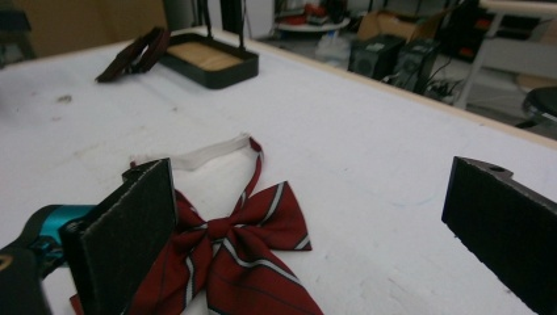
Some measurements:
From the viewpoint of this photo, pixel (248, 247) is 193 mm away.
Looking through the camera, pixel (417, 184) is about 261 mm away.
The estimated depth of pixel (459, 89) from the camera is 1823 mm.
The camera sees pixel (401, 68) at a depth of 1589 mm.
With pixel (310, 239) set to zero depth, pixel (46, 64) sits at 263 mm.
Looking through the camera, pixel (340, 141) is about 313 mm away.
